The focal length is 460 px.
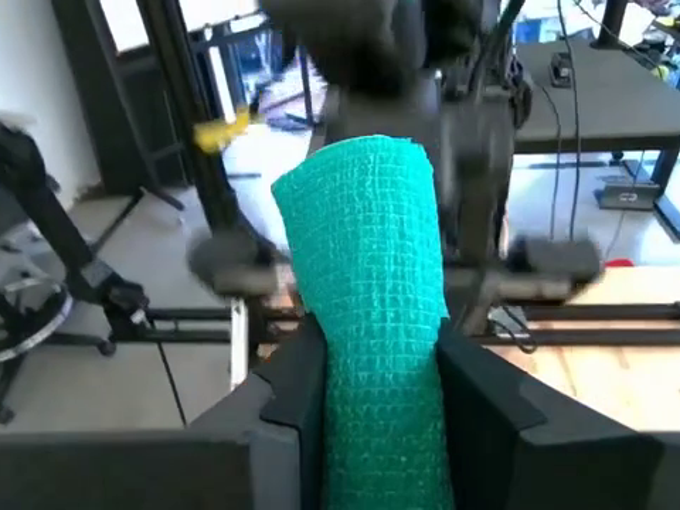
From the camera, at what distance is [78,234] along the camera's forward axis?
0.705 metres

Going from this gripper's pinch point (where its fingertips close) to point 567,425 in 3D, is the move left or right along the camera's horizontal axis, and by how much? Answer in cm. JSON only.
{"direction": "right", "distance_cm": 2.0}

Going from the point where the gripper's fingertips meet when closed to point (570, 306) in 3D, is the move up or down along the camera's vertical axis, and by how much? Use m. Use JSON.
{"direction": "down", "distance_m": 0.069}

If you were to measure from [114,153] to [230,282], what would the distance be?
3.136 metres

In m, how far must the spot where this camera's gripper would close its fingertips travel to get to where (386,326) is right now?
0.021

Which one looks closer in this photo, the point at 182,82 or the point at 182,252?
the point at 182,82

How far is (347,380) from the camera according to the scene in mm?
87

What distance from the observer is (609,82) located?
3.376 ft

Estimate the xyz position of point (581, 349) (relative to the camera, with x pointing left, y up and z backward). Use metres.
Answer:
(-0.380, -0.148, -0.718)

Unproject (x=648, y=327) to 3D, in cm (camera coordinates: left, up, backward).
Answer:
(-49.3, -11.7, -72.8)

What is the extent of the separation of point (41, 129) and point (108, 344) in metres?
1.545

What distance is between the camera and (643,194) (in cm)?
231.8

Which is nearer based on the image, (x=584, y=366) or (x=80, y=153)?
(x=584, y=366)

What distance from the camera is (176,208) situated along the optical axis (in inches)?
109.77

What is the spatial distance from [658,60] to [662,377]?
2.672m

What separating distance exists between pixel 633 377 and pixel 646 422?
0.249 feet

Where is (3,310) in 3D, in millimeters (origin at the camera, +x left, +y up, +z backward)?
(1344, -223, -1794)

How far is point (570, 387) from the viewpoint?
66.7 cm

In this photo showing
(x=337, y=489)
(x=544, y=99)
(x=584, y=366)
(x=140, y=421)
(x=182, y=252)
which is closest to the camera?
(x=337, y=489)

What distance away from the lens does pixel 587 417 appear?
0.061 meters

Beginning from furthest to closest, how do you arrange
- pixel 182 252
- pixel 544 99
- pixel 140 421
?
pixel 182 252
pixel 140 421
pixel 544 99

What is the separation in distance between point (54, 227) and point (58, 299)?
1605 millimetres

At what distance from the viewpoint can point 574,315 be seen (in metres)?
0.760

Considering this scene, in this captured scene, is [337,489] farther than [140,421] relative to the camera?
No

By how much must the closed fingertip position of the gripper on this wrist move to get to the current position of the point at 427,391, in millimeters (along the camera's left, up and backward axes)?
(-7, -7, 23)

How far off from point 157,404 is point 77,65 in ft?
6.879

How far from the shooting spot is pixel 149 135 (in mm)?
2701
